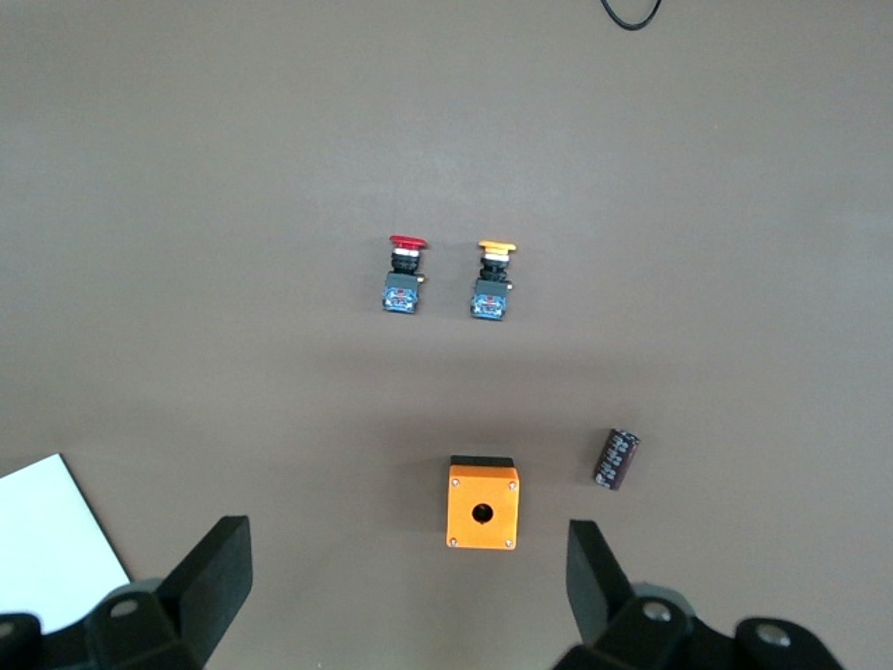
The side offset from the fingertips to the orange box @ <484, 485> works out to 5.0 cm to the right.
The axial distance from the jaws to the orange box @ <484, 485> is 37.6 cm.
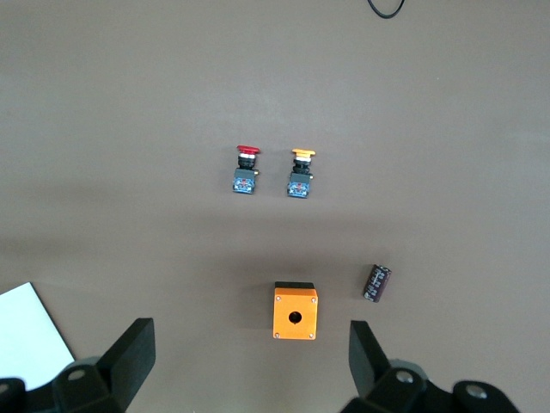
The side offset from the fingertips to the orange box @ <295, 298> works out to 4.4 cm to the right.
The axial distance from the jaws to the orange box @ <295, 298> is 37.5 cm.
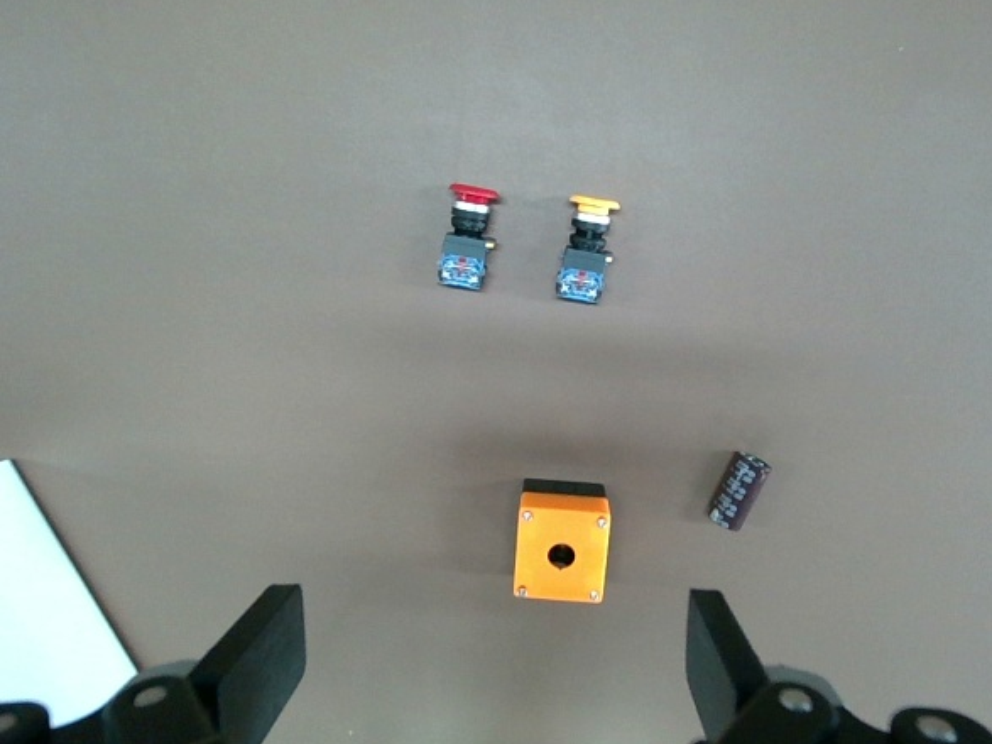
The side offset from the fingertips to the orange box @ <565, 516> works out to 3.0 cm to the right.
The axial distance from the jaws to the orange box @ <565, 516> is 34.0 cm.
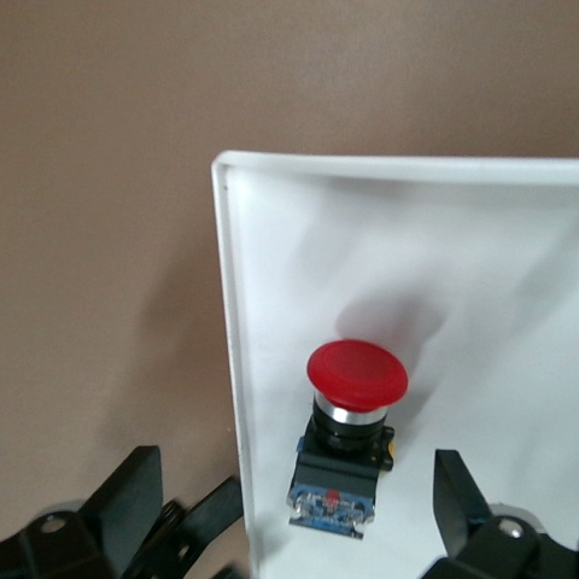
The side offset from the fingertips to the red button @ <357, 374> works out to 2.0 cm to the right.
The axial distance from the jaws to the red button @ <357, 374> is 1.1 cm.
